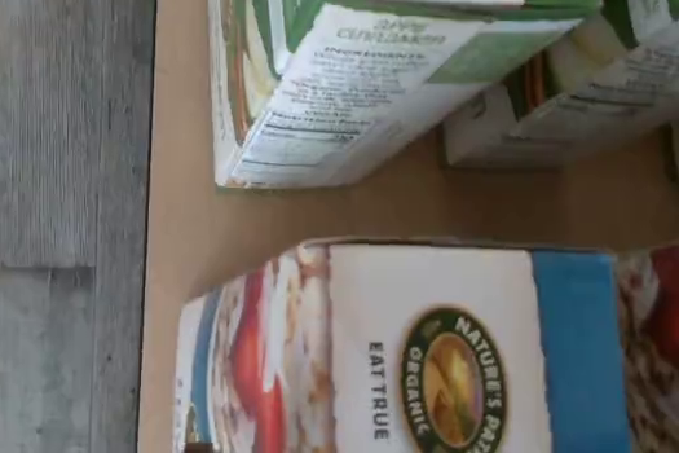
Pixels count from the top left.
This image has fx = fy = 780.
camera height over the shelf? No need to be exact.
about 35 cm

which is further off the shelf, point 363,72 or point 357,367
point 357,367

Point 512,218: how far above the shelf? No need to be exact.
about 0 cm

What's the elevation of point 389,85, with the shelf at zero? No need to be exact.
about 16 cm

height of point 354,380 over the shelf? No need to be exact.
about 21 cm

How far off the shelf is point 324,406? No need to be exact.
about 20 cm

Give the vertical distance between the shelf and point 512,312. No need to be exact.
about 20 cm

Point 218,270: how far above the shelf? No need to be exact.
about 0 cm

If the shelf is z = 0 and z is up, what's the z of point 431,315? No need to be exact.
about 20 cm

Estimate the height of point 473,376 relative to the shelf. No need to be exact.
about 20 cm

